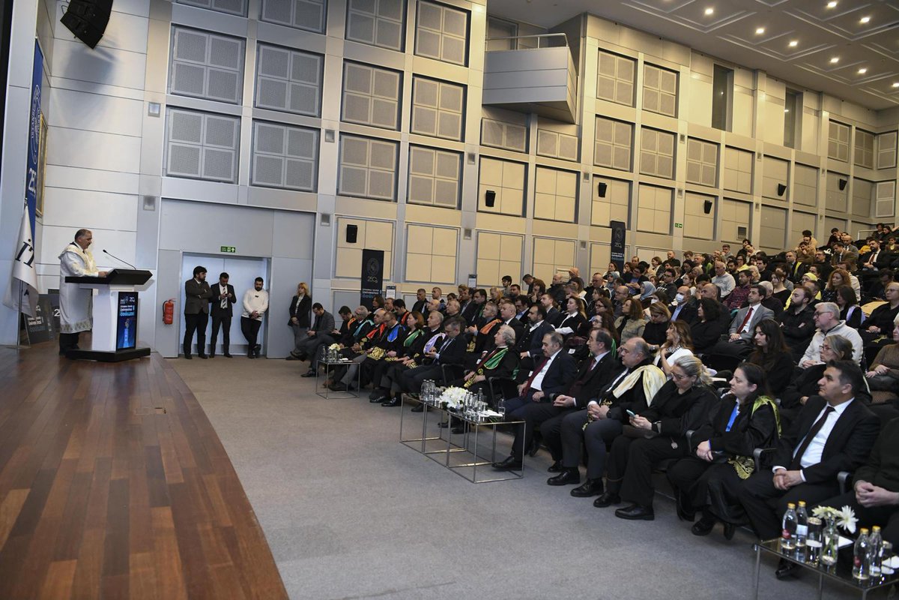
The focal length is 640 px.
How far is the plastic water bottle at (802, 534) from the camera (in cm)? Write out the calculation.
Edge pixels: (801, 501), (803, 560)
True span: about 27.0 cm
Span in pixels = sqrt((803 - 801)^2 + (560 - 501)^2) = 59 px
Depth = focal length * true span / span in pixels = 640 * 27.0 / 59 = 292.9 cm
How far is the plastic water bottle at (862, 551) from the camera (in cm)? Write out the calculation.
Edge pixels: (862, 527), (860, 581)
True span: about 22.4 cm
Span in pixels = sqrt((862 - 860)^2 + (581 - 527)^2) = 54 px
Depth = focal length * true span / span in pixels = 640 * 22.4 / 54 = 265.5 cm
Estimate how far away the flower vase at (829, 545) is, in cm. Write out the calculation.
Edge pixels: (831, 517), (828, 567)
True span: about 21.9 cm
Span in pixels = sqrt((831 - 828)^2 + (567 - 517)^2) = 50 px
Depth = focal length * true span / span in pixels = 640 * 21.9 / 50 = 280.3 cm
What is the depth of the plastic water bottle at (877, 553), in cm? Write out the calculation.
Edge pixels: (877, 525), (877, 580)
True span: about 23.2 cm
Span in pixels = 580 - 525 = 55 px
Depth = focal length * true span / span in pixels = 640 * 23.2 / 55 = 270.0 cm
